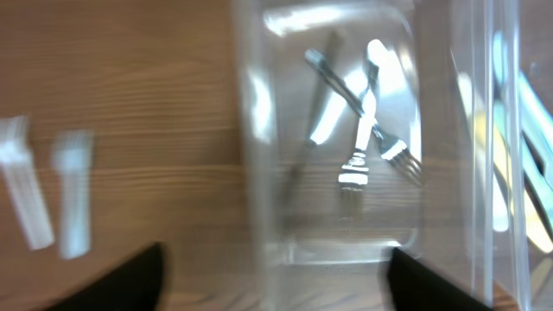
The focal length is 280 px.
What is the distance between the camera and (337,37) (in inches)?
12.06

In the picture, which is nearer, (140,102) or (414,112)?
(414,112)

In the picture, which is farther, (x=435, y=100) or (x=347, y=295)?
(x=347, y=295)

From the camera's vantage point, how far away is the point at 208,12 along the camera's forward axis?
0.31m

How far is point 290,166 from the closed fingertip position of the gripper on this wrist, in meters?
0.23

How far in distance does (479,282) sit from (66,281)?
50.9 centimetres

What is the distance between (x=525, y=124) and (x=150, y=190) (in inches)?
16.96

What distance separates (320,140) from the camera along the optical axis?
31.9 centimetres

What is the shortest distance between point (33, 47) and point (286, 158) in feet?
1.09

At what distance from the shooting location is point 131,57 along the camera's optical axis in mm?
325

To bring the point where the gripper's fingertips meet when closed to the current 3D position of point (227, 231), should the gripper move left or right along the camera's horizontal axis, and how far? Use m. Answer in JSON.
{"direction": "left", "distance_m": 0.059}

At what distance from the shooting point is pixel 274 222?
1.091 feet

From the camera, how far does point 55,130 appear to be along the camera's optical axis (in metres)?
0.34

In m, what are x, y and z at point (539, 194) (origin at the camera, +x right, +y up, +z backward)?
(0.288, -0.042, -0.305)

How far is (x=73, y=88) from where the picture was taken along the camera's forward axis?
1.096ft

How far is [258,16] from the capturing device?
0.31 metres

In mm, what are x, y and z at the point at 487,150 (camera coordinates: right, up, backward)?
(232, 6, -306)

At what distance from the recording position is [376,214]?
0.32 meters

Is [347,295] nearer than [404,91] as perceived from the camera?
No

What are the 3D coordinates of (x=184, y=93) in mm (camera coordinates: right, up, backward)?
(-108, 73, -325)

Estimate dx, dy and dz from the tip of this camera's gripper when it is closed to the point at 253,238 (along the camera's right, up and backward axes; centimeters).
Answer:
(-2.8, -6.5, -24.1)

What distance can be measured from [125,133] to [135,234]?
0.12 meters

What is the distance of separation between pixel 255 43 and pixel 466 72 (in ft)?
0.76

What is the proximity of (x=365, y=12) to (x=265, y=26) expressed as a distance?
11.0 cm

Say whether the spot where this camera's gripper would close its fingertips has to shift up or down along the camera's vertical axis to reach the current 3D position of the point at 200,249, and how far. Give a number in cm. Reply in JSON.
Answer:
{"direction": "down", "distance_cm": 8.0}
